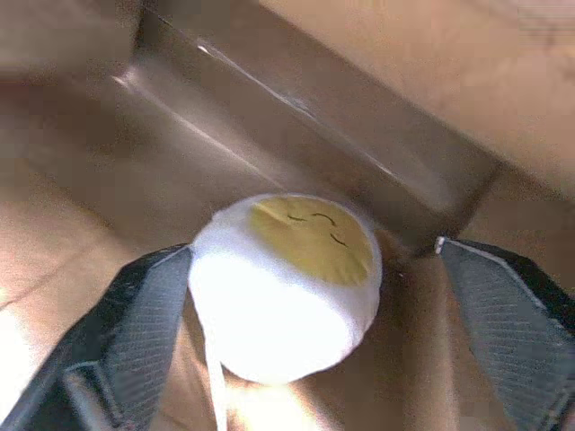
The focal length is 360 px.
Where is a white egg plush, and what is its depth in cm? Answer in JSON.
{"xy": [288, 288], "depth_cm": 9.6}
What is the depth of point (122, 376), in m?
0.065
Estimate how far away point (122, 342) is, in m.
0.066
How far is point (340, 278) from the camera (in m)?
0.104
